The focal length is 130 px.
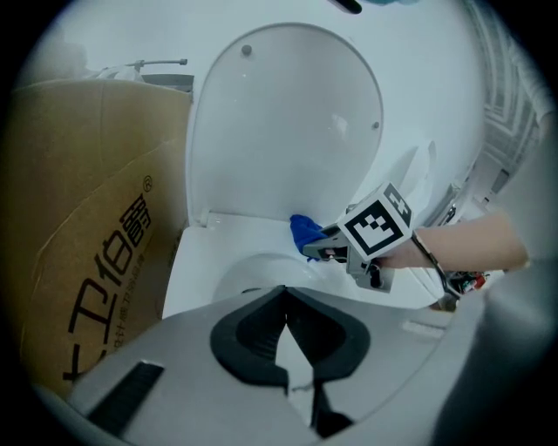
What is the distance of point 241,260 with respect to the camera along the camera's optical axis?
9.25 inches

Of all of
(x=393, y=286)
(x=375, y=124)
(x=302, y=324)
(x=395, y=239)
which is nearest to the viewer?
(x=302, y=324)

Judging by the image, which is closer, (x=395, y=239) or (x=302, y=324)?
(x=302, y=324)

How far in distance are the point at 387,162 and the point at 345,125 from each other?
59.3 centimetres

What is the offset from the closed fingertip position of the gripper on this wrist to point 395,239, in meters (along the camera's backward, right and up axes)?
(-0.013, 0.123, 0.034)

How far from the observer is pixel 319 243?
0.762 ft

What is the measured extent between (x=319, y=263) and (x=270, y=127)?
295 mm

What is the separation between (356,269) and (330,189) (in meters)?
0.19

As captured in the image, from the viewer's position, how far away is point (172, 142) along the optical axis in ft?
0.83

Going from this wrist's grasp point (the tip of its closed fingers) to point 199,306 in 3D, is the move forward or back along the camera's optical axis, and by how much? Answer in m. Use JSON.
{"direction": "forward", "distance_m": 0.039}

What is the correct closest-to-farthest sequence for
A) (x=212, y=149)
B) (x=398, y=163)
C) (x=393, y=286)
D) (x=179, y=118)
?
(x=212, y=149), (x=179, y=118), (x=393, y=286), (x=398, y=163)

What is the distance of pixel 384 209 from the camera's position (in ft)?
0.41

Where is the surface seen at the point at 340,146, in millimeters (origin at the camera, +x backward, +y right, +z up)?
(-231, 119, 152)

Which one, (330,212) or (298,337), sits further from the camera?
(330,212)

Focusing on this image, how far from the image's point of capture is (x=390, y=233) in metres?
0.13

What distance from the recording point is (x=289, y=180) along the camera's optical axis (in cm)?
25.7

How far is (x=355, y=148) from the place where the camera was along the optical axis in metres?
0.24

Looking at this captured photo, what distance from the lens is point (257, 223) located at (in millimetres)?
289

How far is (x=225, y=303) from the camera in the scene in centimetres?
7.4

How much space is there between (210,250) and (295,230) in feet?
0.58

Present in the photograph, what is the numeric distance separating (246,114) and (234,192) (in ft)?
0.45

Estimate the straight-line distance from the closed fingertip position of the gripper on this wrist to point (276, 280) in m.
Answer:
0.30

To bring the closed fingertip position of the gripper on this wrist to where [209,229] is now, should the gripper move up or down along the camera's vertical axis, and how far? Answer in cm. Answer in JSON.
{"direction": "up", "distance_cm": 3.9}

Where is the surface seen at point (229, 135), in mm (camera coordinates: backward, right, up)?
(-178, -81, 137)

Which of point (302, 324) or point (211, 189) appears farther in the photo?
point (211, 189)

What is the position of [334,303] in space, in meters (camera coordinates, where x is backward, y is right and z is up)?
(-0.073, 0.034, -0.052)

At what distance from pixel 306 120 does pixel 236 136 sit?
120mm
